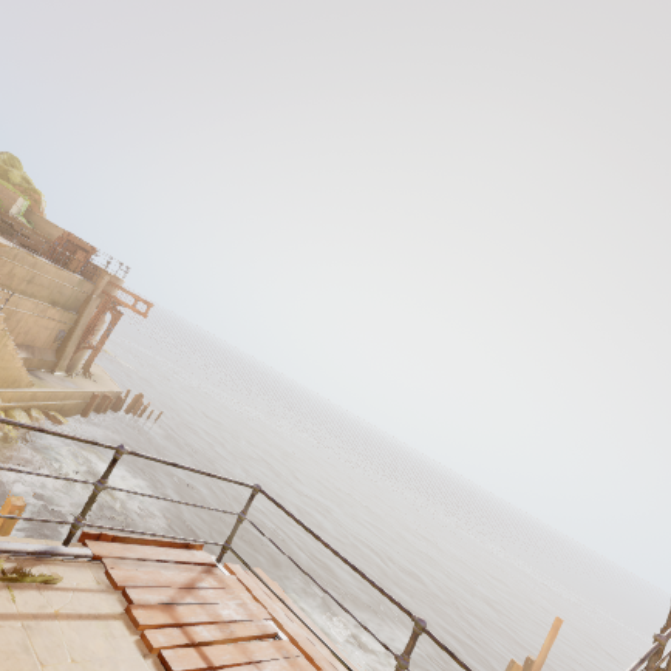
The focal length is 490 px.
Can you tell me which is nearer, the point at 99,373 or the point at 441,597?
the point at 99,373

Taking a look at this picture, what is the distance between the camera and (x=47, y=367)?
28.7 metres

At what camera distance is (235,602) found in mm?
5335

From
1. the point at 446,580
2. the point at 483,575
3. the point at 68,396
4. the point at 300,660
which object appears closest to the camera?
the point at 300,660

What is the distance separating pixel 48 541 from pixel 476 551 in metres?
88.4

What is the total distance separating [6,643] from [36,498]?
1925 centimetres

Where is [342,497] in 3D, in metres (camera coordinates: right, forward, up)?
(0.35, 61.80, -18.61)

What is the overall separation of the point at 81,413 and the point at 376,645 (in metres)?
21.0

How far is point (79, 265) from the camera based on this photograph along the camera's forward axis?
28714 mm

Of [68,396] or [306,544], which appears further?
[306,544]

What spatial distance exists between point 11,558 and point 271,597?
2.93m

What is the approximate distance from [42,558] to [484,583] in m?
64.5

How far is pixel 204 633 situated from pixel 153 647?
25.9 inches

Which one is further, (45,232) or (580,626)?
(580,626)

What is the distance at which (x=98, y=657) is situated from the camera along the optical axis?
355cm

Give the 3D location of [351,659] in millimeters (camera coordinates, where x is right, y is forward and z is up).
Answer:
(451, 22008, -12905)

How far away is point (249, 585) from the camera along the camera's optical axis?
19.3ft

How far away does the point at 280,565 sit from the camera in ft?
96.6

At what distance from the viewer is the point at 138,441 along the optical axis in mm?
35666

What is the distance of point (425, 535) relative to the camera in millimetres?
69684

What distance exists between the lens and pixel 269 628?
5261mm

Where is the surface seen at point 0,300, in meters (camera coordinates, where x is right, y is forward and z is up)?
(-16.29, 22.42, 1.73)

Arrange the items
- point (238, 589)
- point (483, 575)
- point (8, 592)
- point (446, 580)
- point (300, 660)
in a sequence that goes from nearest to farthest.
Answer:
point (8, 592)
point (300, 660)
point (238, 589)
point (446, 580)
point (483, 575)
